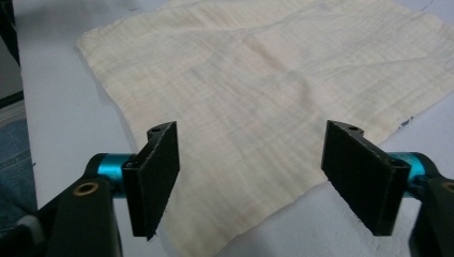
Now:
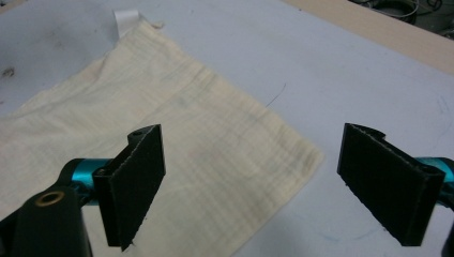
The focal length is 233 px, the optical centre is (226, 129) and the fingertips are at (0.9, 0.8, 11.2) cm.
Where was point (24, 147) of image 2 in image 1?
[164, 36]
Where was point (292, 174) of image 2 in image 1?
out of view
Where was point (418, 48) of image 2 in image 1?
out of view
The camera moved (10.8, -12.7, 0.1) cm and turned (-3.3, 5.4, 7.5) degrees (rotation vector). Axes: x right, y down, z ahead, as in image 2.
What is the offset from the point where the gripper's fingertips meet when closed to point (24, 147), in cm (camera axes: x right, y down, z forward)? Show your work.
Match in image 1: (164, 36)
Lens distortion: small
Without the rotation = (164, 36) rotated by (3.3, -5.4, -7.5) degrees = (125, 28)
Parallax in y = 28 − 147 = -119 px
Pixels from centre = 28 − 129 = -101 px
Depth = (focal length × move down − pixels from centre × move ahead) ÷ parallax = (233 × (-12.7) − (-101) × 0.1) ÷ (-119) = (-2959.1 − (-10.1)) ÷ (-119) = -2949 ÷ (-119) = 24.8 cm
Right of the camera ≈ -21.7 cm
Down from the camera ≈ 2.0 cm
From the fingertips = (right, down, depth) − fingertips = (-21.7, 2.0, 24.8) − (0.9, 0.8, 11.2) = (-22.6, 1.2, 13.6) cm
Between the fingers? no
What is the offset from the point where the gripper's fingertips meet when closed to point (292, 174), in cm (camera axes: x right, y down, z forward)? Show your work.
Match in image 1: out of view, so can't triangulate
Depth by eye ≈ 19.4 cm
Right of the camera = (x − centre x) × depth ÷ focal length = (292 − 226) × 19.4 ÷ 233 = 5.5 cm
Down from the camera = (y − centre y) × depth ÷ focal length = (174 − 129) × 19.4 ÷ 233 = 3.7 cm
From the fingertips = (right, down, depth) − fingertips = (5.5, 3.7, 19.4) − (0.9, 0.8, 11.2) = (4.6, 2.9, 8.2) cm
Between the fingers? no
